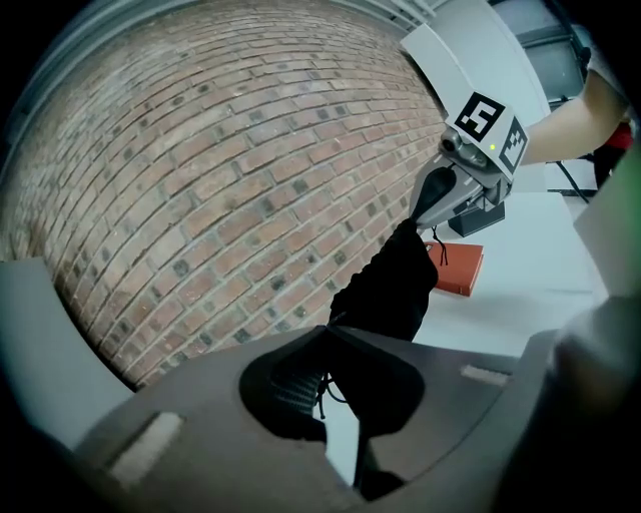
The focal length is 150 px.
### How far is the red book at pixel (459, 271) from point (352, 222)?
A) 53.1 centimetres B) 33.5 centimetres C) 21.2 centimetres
B

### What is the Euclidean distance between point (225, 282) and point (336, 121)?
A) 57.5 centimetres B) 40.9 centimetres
A

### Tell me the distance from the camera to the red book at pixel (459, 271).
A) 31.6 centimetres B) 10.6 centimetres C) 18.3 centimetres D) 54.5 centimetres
A

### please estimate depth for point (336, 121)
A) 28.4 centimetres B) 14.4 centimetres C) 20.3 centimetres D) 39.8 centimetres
D

